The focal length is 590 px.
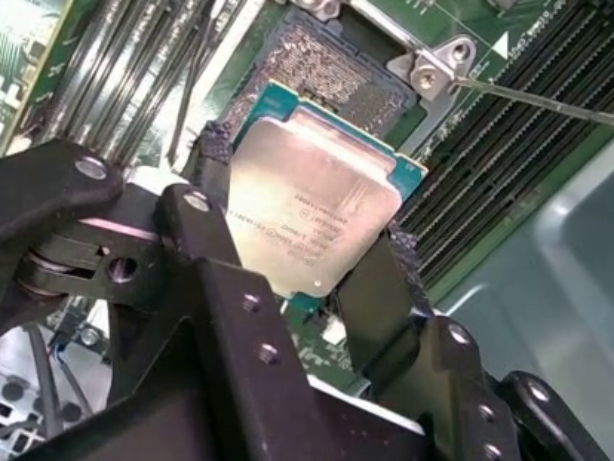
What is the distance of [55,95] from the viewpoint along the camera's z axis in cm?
19.3

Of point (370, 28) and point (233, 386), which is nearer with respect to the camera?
point (233, 386)

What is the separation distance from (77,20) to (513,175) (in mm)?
155

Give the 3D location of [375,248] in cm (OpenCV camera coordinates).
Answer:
(1.7, 0.5, 15.3)

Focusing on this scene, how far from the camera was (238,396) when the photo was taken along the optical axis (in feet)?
0.224

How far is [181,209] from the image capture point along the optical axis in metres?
0.105

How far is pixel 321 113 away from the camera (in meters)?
0.142

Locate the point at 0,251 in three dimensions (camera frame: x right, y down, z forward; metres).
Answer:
(-0.042, 0.003, 0.078)

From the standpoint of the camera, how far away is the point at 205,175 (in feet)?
0.414

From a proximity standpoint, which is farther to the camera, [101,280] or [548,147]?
[548,147]

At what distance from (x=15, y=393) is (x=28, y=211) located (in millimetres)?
243

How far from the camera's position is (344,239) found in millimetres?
151

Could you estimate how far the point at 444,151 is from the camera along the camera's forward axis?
0.211 metres

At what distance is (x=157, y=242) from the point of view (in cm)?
10.3

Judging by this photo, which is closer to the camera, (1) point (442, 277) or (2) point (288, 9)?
(2) point (288, 9)

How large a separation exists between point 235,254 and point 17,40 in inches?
5.49

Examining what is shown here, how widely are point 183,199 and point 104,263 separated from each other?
19 mm

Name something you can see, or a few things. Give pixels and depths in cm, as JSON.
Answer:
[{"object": "cpu", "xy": [318, 193], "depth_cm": 14.4}, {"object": "thin locking lever", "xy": [550, 101], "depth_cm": 20.0}]
